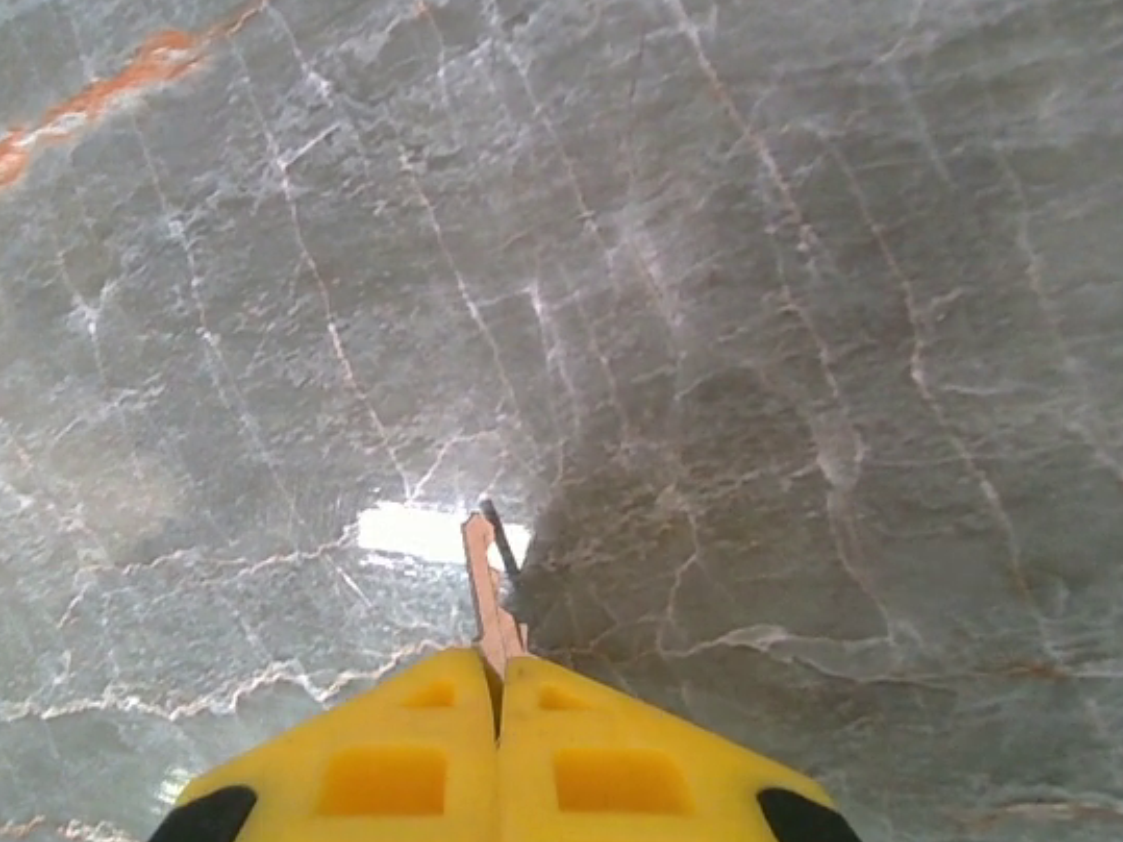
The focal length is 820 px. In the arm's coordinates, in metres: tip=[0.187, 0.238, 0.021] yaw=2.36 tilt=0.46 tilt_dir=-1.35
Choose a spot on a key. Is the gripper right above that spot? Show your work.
Key: at (490, 576)
Spot straight below the gripper: (533, 662)
Offset right in the image ~ -0.006 m
Offset up in the image ~ 0.011 m
Image right, in the arm's axes = (cos(yaw), sin(yaw)) = (cos(2.36), sin(2.36)) = (-0.710, 0.704)
Image up, in the arm's axes = (-sin(yaw), cos(yaw)) = (-0.704, -0.710)
Move = offset right * image right + offset up * image up = -0.006 * (-0.710, 0.704) + 0.011 * (-0.704, -0.710) = (-0.003, -0.012) m
Target = tip + move = (0.187, 0.238) + (-0.003, -0.012) = (0.184, 0.226) m
Length of the move = sqrt((-0.003)**2 + (-0.012)**2) = 0.012 m
Lined up (within 0.02 m)? 0.012 < 0.02, so yes
